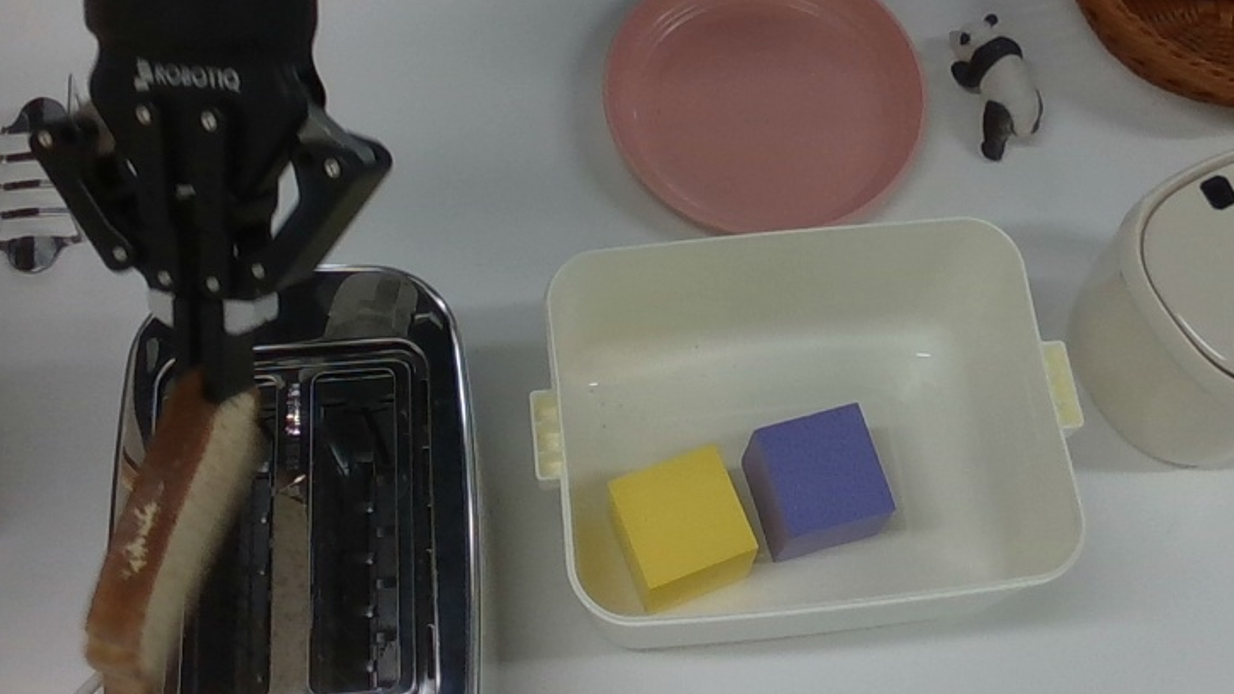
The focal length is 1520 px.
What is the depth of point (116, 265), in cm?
52.6
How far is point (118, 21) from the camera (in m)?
0.478
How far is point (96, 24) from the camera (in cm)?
48.6
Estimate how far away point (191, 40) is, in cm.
47.7
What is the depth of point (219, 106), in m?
0.495
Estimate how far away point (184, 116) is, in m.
0.507
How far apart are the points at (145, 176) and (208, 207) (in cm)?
2.6
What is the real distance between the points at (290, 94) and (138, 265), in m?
0.091
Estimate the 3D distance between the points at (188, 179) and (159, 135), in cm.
1.8
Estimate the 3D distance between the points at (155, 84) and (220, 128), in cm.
3.3
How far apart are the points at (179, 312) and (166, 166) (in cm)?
5.1
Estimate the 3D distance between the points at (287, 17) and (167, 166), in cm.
6.7
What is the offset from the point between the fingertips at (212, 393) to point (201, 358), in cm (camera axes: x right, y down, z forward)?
0.1, -1.3, -1.5
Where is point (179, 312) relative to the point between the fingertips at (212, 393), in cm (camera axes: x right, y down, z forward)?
-0.7, -2.9, -1.5
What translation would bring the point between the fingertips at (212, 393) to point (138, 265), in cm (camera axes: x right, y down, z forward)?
-2.4, -4.5, -0.7
